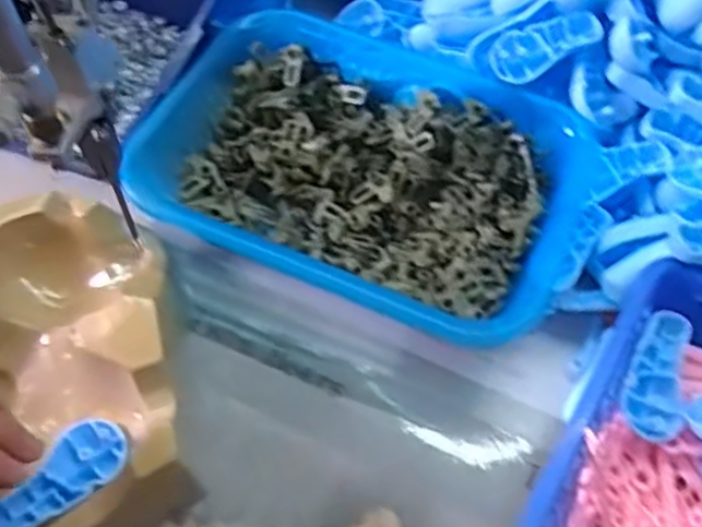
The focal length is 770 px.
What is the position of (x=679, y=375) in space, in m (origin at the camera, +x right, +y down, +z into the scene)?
(0.182, 0.062, 0.412)

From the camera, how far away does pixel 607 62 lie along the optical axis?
0.485 metres

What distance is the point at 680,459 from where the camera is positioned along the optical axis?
1.300 ft

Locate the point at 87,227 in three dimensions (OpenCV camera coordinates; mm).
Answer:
(-151, -22, 455)

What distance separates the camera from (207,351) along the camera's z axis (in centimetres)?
45.8

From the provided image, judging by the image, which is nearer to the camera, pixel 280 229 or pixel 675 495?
pixel 675 495

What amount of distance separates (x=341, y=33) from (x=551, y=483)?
0.347 metres

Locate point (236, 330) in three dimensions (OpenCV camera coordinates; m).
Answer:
(-0.067, 0.039, 0.465)

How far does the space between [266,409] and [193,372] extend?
0.047 metres

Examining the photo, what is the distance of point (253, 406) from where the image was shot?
1.446 feet

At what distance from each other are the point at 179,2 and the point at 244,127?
0.373 ft

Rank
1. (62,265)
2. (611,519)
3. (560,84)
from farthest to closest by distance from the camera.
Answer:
(560,84) → (62,265) → (611,519)

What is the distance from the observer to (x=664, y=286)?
415mm

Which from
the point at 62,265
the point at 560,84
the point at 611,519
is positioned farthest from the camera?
the point at 560,84

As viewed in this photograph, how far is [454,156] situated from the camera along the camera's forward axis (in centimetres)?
47.8

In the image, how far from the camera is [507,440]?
1.452 ft

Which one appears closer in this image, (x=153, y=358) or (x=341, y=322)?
(x=153, y=358)

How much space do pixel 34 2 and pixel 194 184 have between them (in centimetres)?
22.6

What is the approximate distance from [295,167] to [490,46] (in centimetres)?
15.0

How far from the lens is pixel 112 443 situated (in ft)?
1.314

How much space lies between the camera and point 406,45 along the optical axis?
545mm

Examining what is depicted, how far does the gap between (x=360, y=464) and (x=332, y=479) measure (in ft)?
0.056

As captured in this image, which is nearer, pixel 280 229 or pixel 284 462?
pixel 284 462
